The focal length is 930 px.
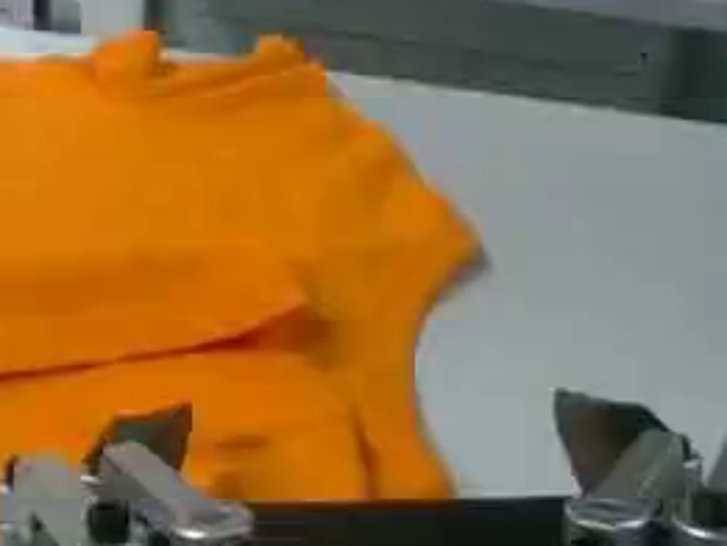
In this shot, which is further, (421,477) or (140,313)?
(140,313)

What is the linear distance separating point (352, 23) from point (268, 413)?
1.394 m

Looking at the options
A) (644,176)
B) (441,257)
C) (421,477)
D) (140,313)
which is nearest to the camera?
(421,477)

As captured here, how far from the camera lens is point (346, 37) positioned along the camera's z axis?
1.588m

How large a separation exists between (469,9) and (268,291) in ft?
4.306

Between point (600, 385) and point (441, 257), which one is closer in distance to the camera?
point (600, 385)

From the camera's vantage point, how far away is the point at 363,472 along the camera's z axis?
24.7cm

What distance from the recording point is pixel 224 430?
256 millimetres

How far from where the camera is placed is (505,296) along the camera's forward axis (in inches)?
13.79

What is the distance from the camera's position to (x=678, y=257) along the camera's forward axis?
15.52 inches

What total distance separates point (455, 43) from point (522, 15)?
0.399 ft

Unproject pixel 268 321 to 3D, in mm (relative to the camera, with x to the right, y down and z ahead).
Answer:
(-31, 16, 303)

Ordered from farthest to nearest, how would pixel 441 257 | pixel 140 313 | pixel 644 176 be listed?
pixel 644 176
pixel 441 257
pixel 140 313

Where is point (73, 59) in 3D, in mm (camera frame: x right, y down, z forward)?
(-164, -120, 514)

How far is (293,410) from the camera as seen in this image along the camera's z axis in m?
0.265

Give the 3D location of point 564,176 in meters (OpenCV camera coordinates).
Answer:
(0.100, -0.048, 0.458)

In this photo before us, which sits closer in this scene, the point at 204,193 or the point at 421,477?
the point at 421,477

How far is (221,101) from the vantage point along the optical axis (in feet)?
1.615

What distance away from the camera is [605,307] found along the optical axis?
1.155 feet

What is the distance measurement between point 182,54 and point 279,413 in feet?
1.186

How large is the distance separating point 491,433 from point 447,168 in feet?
0.646

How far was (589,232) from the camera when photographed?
1.335 ft

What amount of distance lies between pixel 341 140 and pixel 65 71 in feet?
0.541
